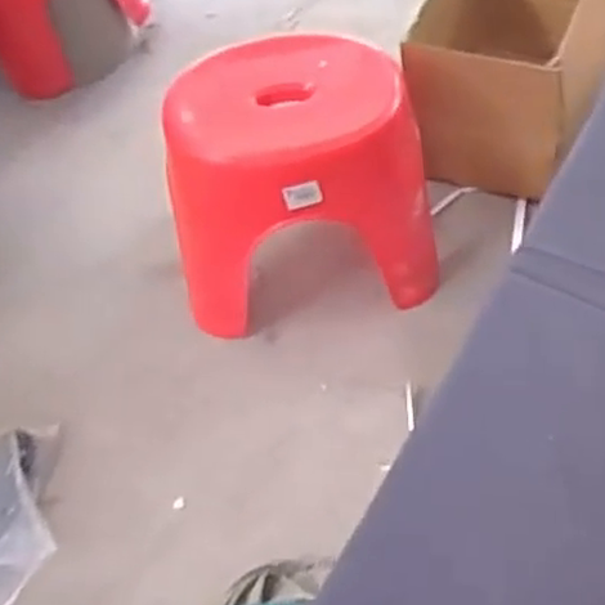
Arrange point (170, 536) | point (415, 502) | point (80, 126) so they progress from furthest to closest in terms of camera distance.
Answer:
1. point (80, 126)
2. point (170, 536)
3. point (415, 502)

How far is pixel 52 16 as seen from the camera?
1534 millimetres

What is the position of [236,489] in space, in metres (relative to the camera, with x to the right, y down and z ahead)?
(-0.074, 0.212, 1.046)

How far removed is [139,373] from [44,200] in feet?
1.815

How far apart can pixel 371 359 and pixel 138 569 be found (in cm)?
35.6

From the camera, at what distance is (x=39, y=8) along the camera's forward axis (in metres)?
1.506

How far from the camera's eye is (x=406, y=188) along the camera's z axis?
3.582 ft

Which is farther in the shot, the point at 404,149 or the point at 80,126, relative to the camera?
the point at 80,126

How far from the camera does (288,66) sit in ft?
3.495

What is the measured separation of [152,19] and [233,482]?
1007 millimetres

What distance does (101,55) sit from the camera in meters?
1.610

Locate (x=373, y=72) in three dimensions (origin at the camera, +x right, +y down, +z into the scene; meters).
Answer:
(0.088, -0.283, 1.058)

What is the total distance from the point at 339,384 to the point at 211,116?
0.363 metres

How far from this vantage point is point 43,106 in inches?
62.45

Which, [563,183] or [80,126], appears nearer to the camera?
[563,183]

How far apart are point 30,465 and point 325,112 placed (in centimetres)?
53.8

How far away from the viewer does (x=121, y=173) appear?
5.063ft

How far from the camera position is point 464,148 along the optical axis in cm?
124.8

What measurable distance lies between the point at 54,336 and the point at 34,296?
10.5cm

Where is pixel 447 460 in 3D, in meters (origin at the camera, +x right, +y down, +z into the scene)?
(0.074, 0.079, 0.451)

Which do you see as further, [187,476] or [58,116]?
[58,116]

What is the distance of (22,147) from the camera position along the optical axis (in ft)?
5.120

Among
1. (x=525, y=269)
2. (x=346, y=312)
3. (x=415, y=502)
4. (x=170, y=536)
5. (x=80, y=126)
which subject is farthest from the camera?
(x=80, y=126)
